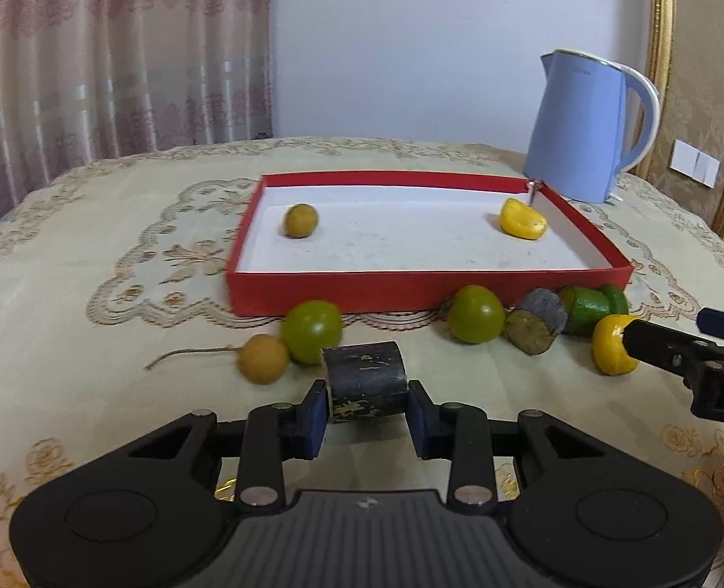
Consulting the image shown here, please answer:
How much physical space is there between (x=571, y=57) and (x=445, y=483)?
0.558 m

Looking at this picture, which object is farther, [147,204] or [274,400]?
[147,204]

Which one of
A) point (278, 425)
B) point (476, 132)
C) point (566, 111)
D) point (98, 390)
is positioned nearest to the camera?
point (278, 425)

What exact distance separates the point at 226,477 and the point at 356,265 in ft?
0.602

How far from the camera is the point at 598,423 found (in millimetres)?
167

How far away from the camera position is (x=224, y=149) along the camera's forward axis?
1.838ft

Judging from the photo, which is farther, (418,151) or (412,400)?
(418,151)

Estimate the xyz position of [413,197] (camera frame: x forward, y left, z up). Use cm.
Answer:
(38.3, -5.5, 10.4)

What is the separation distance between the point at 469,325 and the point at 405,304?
0.045 metres

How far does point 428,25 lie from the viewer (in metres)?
0.953

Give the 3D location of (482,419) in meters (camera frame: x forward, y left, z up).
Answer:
(0.091, -0.033, -0.034)

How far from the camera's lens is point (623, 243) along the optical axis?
36.2 centimetres

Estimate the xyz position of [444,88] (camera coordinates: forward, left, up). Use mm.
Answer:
(1078, -278, 699)

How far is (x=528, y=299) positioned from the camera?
0.209 m

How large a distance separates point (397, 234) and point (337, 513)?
0.939ft

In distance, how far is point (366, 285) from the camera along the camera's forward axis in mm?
220

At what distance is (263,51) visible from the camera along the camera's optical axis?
3.589ft

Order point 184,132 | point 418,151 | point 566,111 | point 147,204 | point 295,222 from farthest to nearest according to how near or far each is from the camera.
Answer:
1. point 184,132
2. point 418,151
3. point 566,111
4. point 147,204
5. point 295,222

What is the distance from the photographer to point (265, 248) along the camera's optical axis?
0.298m

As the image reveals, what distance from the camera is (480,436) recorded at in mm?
82

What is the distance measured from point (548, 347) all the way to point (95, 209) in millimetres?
522

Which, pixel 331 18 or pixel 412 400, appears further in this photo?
pixel 331 18

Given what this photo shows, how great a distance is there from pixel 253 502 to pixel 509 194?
0.421 metres
